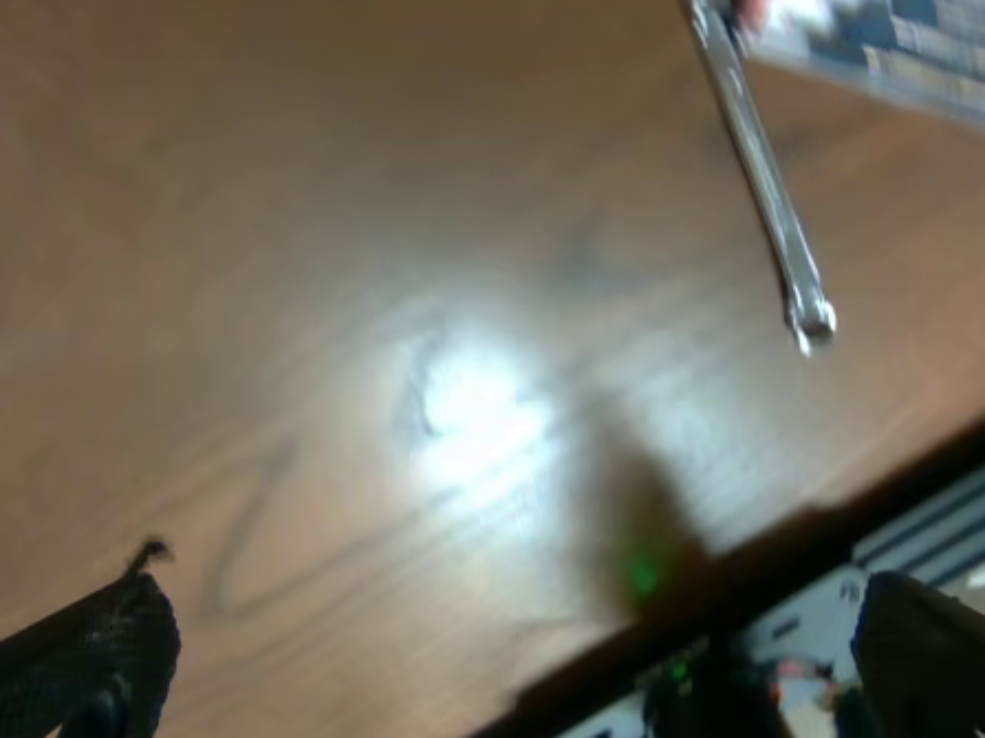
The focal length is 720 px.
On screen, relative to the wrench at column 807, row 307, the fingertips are lower.
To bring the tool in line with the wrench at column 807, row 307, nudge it right.
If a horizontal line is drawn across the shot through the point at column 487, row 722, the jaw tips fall above it.
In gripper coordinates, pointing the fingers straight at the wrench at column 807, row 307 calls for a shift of 0.126m right and 0.030m down.
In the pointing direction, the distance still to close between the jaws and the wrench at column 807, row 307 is 0.217m.
